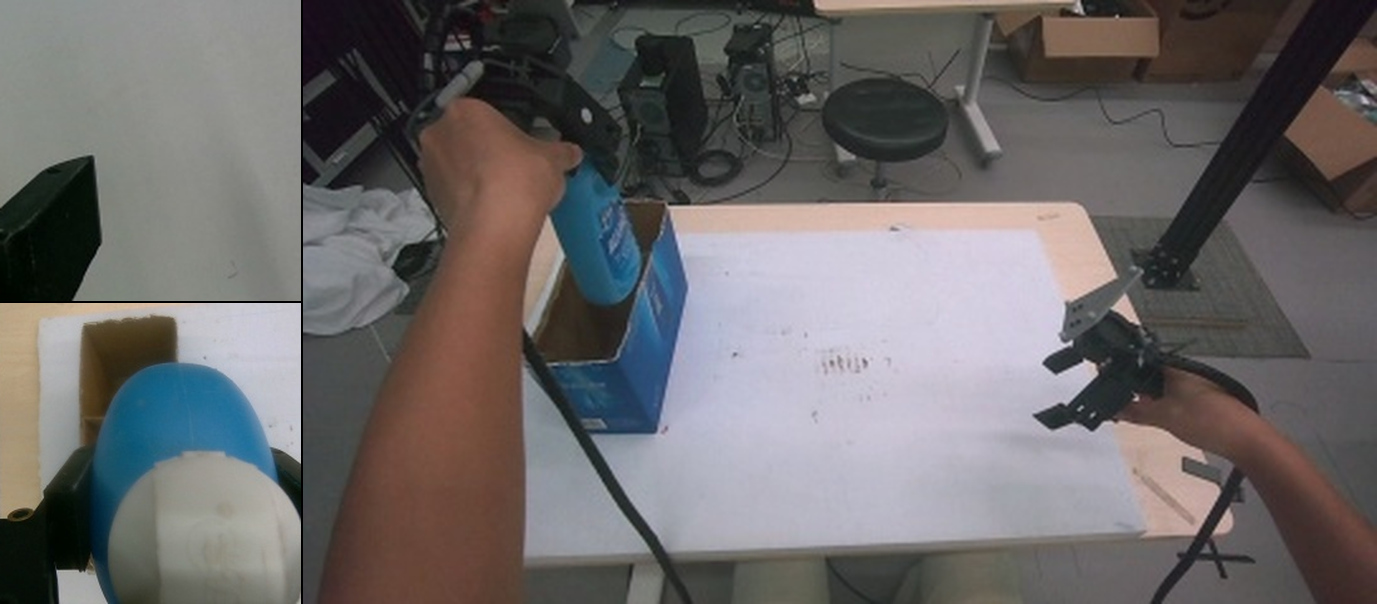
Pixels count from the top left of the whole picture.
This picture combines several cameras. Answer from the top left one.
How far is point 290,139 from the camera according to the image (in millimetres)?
202

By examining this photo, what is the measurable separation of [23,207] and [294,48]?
17.6 cm

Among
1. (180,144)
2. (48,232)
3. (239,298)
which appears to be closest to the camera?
(48,232)

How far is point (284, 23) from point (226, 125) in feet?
0.213

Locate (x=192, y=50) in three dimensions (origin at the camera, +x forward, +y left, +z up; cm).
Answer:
(22.3, -2.3, 5.4)

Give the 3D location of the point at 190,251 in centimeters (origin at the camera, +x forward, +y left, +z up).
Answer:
(20.3, -2.0, -5.0)

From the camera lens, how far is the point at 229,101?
213mm

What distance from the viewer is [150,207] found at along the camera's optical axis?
0.693 feet

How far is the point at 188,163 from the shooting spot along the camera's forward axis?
0.693 ft

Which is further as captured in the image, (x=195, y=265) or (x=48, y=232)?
(x=195, y=265)

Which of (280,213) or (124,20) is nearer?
(280,213)

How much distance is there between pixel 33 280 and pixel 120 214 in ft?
0.455

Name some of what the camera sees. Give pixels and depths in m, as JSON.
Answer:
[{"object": "white sheet", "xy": [239, 72], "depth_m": 0.215}]

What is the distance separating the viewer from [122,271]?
20.8 cm

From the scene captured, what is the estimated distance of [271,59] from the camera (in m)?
0.212

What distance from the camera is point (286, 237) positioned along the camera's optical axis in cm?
19.3

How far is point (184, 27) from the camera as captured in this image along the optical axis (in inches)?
8.91

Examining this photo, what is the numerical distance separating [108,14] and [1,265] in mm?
192
